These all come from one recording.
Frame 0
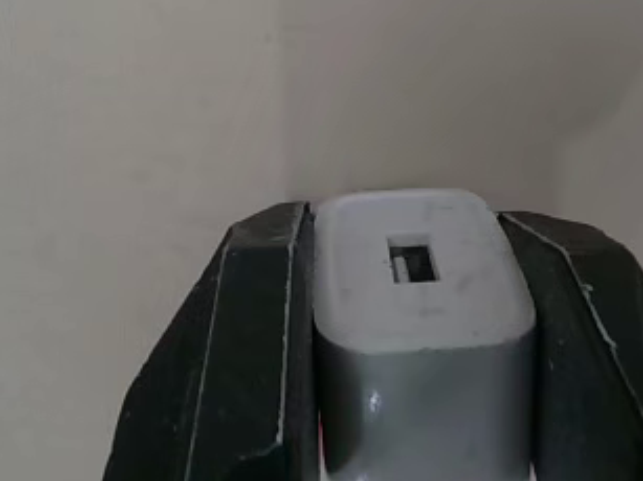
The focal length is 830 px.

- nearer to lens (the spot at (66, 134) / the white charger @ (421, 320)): The white charger @ (421, 320)
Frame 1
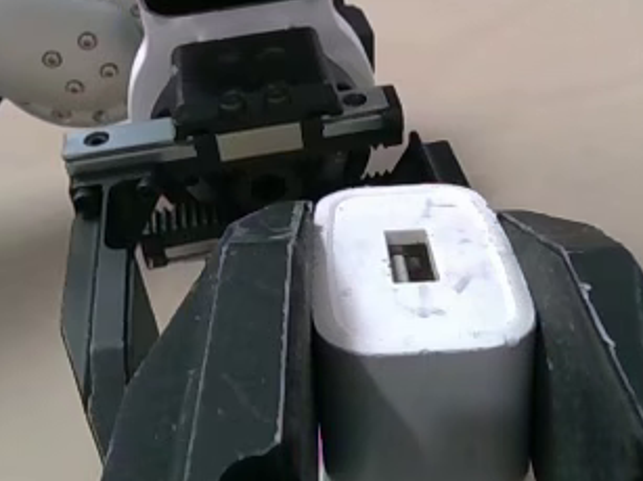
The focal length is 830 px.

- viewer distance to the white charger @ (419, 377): 0.077 m
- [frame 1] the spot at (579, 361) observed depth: 0.071 m
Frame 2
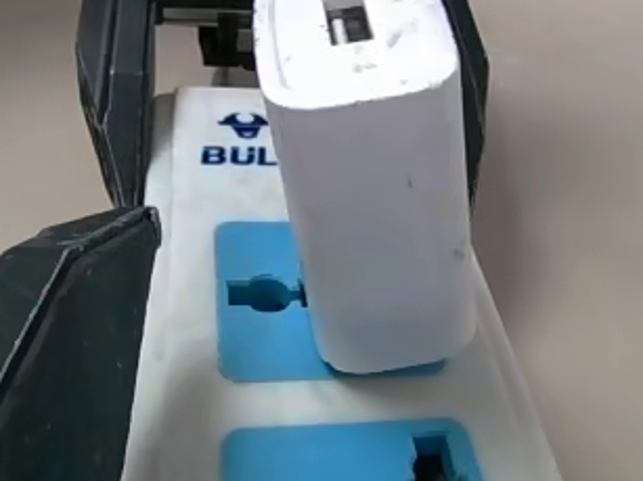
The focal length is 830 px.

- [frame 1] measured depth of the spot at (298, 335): 0.070 m
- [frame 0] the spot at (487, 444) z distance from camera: 0.083 m
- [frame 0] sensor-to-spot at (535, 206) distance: 0.113 m
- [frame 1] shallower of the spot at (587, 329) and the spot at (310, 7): The spot at (587, 329)
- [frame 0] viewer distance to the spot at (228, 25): 0.099 m
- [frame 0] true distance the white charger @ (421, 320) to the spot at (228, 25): 0.044 m
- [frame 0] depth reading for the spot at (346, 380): 0.079 m
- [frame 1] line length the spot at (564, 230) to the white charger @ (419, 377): 0.022 m
